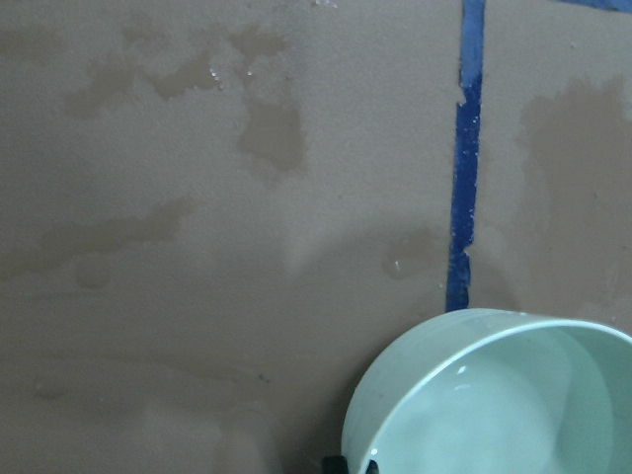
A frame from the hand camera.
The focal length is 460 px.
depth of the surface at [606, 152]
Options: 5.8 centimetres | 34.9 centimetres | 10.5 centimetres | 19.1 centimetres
19.1 centimetres
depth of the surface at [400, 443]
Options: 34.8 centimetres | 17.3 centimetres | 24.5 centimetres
17.3 centimetres
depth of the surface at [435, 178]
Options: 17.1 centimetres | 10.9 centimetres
17.1 centimetres
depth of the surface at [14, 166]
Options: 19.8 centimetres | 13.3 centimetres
13.3 centimetres
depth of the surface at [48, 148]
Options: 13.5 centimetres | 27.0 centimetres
13.5 centimetres
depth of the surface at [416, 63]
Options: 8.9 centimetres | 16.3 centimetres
16.3 centimetres
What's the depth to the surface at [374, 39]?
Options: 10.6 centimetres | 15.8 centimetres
15.8 centimetres
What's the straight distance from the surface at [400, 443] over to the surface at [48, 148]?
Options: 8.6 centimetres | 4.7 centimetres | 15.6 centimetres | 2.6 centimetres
15.6 centimetres
